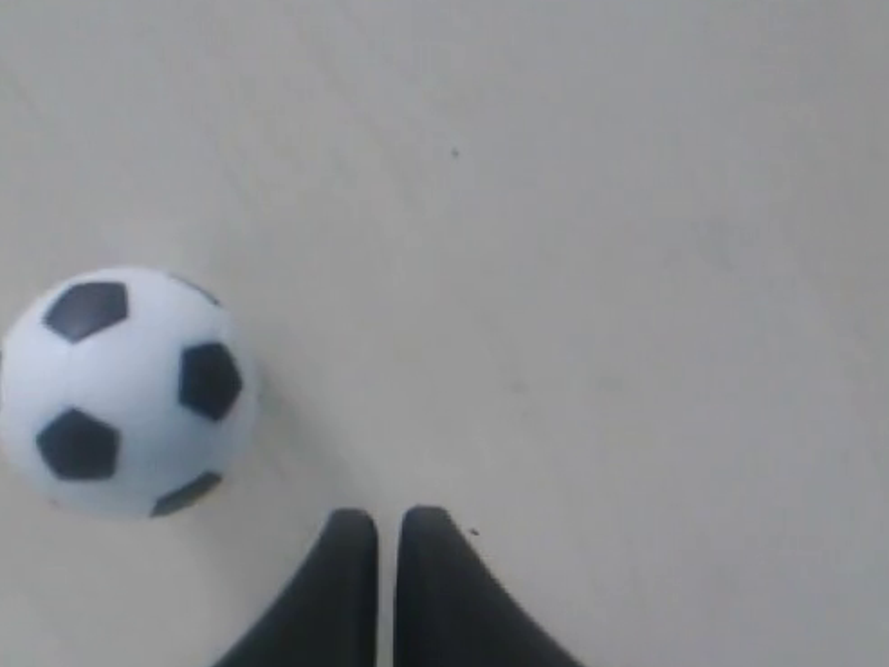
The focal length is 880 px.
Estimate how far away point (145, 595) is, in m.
0.160
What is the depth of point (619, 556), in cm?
14.8
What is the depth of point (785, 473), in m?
0.139
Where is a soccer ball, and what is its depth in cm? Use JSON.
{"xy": [123, 375], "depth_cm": 10.6}
